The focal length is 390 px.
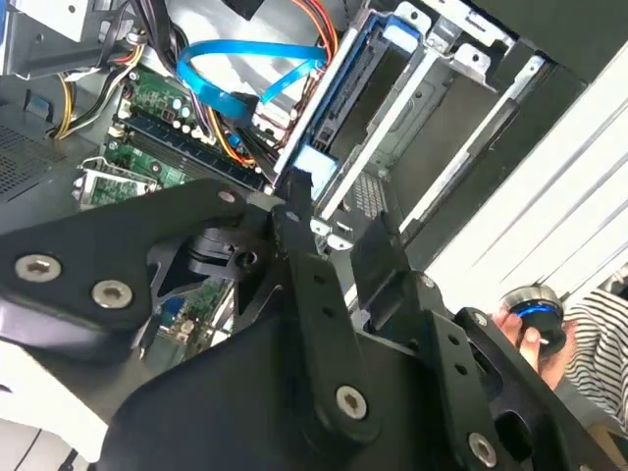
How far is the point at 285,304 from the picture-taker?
0.085 meters

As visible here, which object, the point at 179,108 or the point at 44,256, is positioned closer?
the point at 44,256

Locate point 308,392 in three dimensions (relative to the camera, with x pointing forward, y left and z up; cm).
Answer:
(6.2, 0.1, -2.5)

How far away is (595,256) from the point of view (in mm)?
414

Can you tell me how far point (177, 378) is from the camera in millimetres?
61

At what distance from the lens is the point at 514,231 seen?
1.338 feet

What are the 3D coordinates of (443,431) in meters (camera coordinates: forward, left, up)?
(0.068, -0.023, -0.035)

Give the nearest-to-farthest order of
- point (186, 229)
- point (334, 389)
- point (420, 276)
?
point (334, 389) < point (186, 229) < point (420, 276)

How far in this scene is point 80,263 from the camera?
0.221ft

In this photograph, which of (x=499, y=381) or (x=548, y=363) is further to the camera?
(x=548, y=363)

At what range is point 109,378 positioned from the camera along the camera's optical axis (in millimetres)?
63

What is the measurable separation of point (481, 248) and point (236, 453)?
16.35 inches

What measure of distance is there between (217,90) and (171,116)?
7.77 inches

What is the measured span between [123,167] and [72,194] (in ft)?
0.178

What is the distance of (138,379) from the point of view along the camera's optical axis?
6.5 centimetres

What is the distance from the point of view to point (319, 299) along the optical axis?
3.23 inches

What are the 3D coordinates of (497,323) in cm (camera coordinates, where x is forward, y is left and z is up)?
(43.5, -20.9, -10.1)

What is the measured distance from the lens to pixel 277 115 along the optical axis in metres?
0.354

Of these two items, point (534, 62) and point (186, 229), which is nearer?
point (186, 229)

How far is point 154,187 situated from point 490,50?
0.317 metres

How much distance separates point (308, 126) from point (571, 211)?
319 millimetres

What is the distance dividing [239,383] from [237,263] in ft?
0.161

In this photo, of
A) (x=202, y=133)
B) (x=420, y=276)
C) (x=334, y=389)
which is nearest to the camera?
(x=334, y=389)
